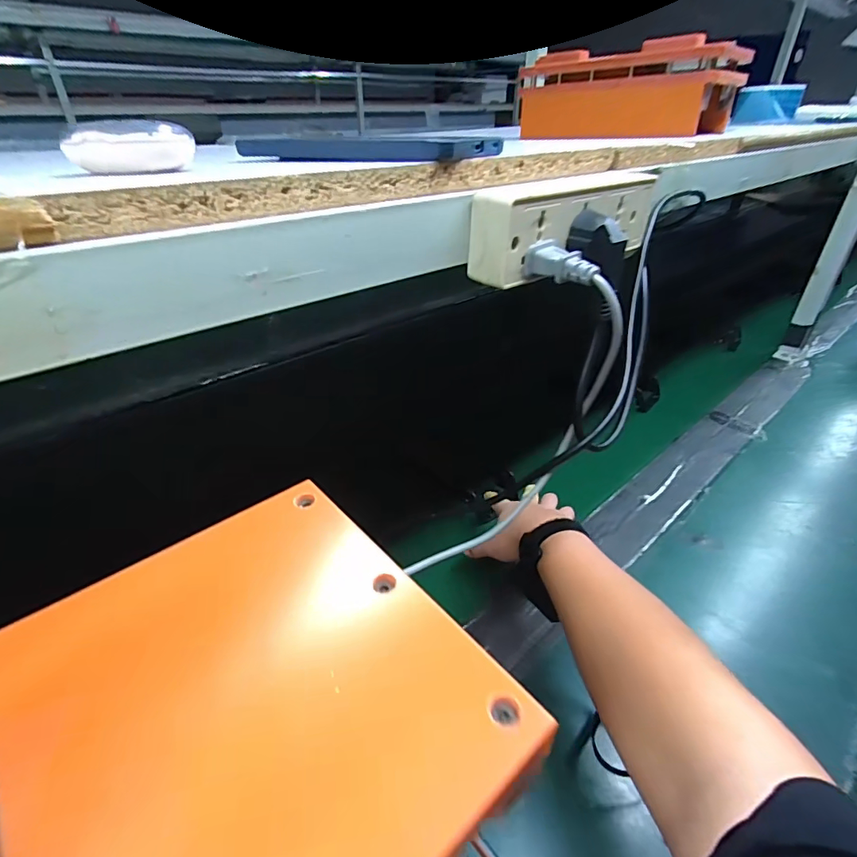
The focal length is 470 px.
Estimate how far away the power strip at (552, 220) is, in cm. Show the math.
Edges: (469, 242), (648, 217)
Actual size ~ 12.3 cm
Size in the image = sqrt((648 - 469)**2 + (242 - 217)**2) = 181 px
Distance = focal length * actual size / size in the image = 470 * 12.3 / 181 = 31.9 cm
